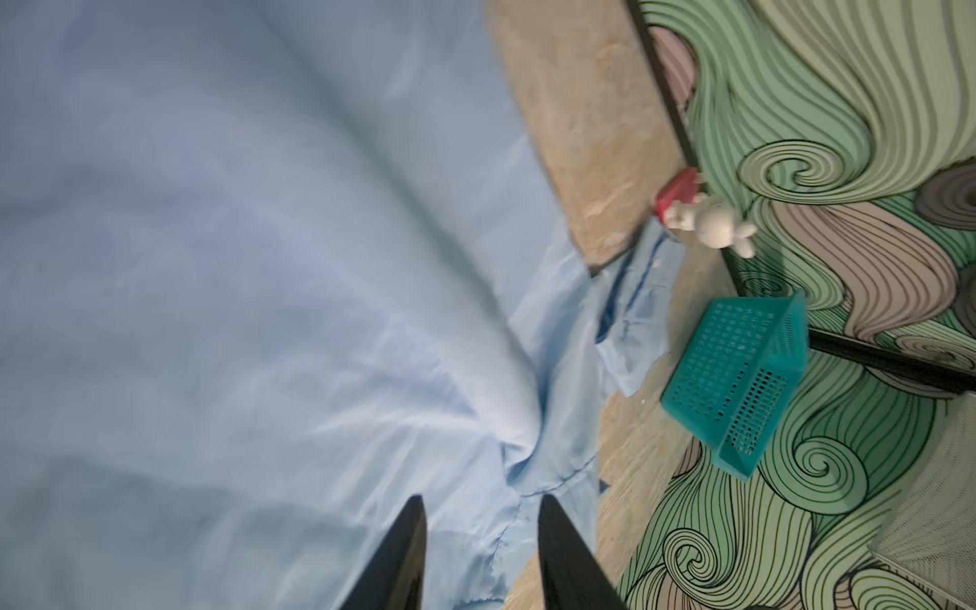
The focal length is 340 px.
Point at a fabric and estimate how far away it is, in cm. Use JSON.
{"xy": [300, 303], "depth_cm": 19.6}
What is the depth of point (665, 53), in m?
0.345
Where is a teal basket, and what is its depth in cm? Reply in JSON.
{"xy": [730, 390], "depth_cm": 48.4}
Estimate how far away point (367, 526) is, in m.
0.272
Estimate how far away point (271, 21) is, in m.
0.156
